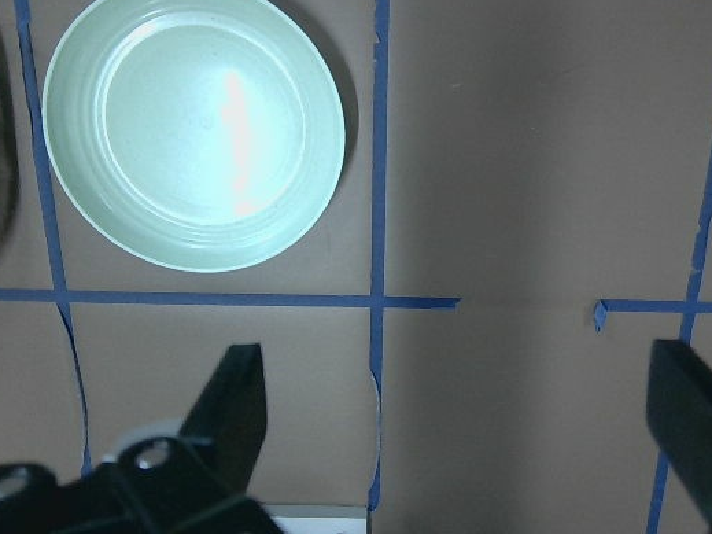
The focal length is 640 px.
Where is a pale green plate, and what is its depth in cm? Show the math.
Pixel: (191, 121)
Opposite edges: (43, 123), (343, 123)
Size in the image = 343 - 43 = 300 px
Real size ≈ 19.9 cm
Distance from the camera = focal length × real size / size in the image = 640 × 19.9 / 300 = 42.5 cm
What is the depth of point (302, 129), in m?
0.440
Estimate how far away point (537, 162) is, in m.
0.456
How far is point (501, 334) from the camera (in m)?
0.496
